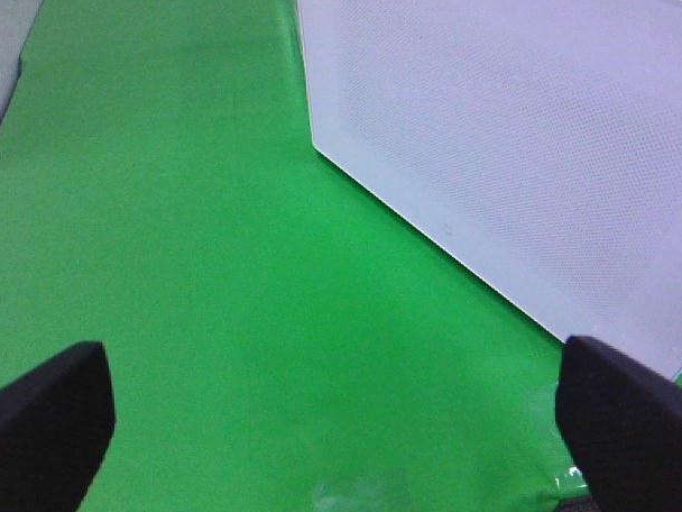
### How far apart, point to point, are the surface at (29, 208) and the surface at (238, 447)?
about 32.3 centimeters

### What margin of depth does the surface at (29, 208) have over the surface at (251, 329)?
about 10.1 centimeters

### Can you tell how far the surface at (475, 343) is from the camera?
about 40.4 centimeters

### What's the distance to the surface at (238, 45) from the camera position?
about 69.3 centimeters

